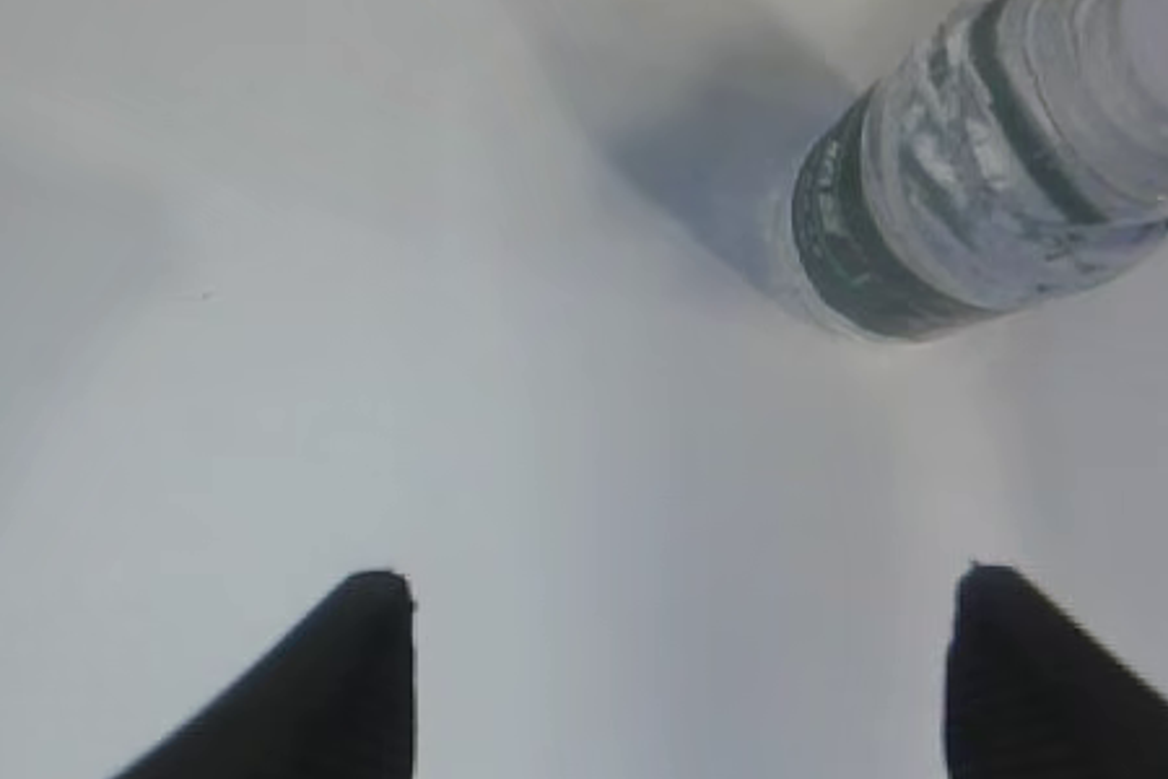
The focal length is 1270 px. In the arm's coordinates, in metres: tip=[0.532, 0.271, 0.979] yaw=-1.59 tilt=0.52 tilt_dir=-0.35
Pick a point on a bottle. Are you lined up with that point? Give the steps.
Bottle: pixel (1078, 112)
Where the gripper would land: (525, 549)
Error right in the picture ≈ 0.072 m
Error up in the picture ≈ 0.073 m
Picture right, in the arm's axes = (cos(yaw), sin(yaw)) = (cos(-1.59), sin(-1.59)) = (-0.019, -1.000)
Picture up, in the arm's axes = (-sin(yaw), cos(yaw)) = (1.000, -0.019)
Move = error right · picture right + error up · picture up = 0.072 · (-0.019, -1.000) + 0.073 · (1.000, -0.019) = (0.072, -0.073) m
Target = tip + move = (0.532, 0.271) + (0.072, -0.073) = (0.604, 0.198) m
Distance to move = √(0.072² + (-0.073)²) = 0.103 m
Lined up (within 0.02 m)? 0.103 ≥ 0.02, so no
